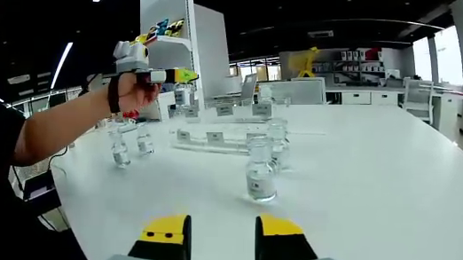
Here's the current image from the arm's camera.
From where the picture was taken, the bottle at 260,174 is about 24.0 cm away.
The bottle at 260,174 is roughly 3.6 cm across.
